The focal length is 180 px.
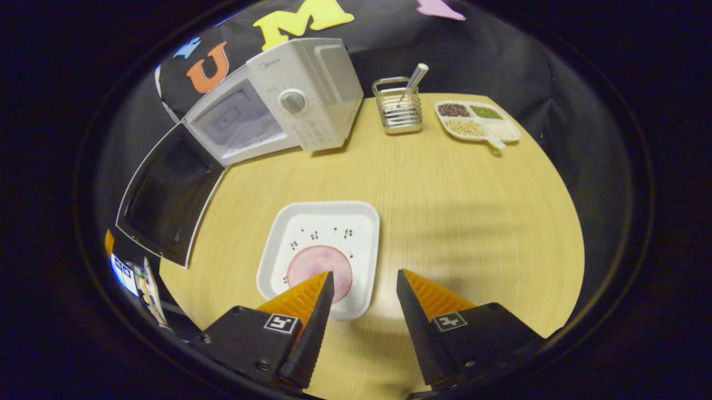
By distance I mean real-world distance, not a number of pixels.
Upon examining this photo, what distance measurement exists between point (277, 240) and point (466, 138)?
34.0cm

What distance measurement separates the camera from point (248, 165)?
15.44 inches

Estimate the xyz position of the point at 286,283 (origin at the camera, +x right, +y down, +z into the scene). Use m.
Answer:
(-0.086, 0.109, 0.182)

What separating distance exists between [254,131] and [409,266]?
495 millimetres

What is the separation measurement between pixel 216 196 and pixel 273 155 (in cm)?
20.9

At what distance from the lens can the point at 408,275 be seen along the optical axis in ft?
0.419

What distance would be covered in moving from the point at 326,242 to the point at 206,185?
0.419m

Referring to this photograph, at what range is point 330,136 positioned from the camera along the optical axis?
0.274 m

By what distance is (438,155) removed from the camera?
0.240 m

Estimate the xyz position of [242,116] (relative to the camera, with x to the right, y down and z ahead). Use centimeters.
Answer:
(-34.7, -30.1, 38.7)

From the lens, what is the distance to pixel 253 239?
9.67 inches

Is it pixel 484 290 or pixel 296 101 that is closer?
pixel 484 290

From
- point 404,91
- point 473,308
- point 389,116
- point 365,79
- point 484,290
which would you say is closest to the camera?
point 473,308

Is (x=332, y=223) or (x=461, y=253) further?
(x=332, y=223)

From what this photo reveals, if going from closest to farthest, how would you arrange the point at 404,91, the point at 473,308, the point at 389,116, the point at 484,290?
the point at 473,308
the point at 484,290
the point at 404,91
the point at 389,116

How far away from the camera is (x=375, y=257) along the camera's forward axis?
0.163 m

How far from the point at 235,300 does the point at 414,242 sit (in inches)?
11.10

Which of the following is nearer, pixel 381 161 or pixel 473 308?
pixel 473 308

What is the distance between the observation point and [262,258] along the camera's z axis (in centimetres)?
19.1

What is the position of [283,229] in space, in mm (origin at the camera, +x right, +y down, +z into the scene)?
(-104, 39, 232)

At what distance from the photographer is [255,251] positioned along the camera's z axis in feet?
0.754

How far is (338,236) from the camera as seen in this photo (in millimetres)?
205

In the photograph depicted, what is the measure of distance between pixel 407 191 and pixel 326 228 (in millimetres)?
116
